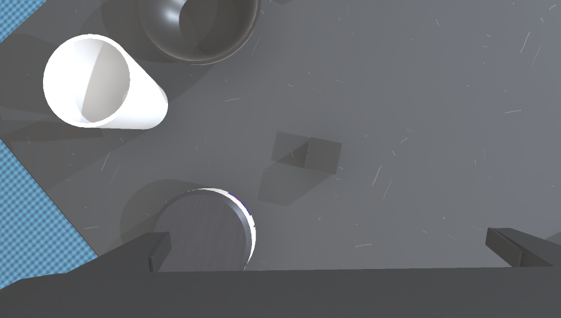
tip-to-point at (543, 28) offset ... Right 0.221 m, up 0.093 m, forward 0.213 m.
axial distance tip to the cup ... 0.189 m.
the cup alignment move from the tool axis ... Left 0.165 m, up 0.043 m.
gripper line to the point at (530, 114), vertical (wrist cam) ... Up 0.019 m.
tool tip to the can along axis ... 0.146 m.
viewer distance to the cube ... 0.279 m.
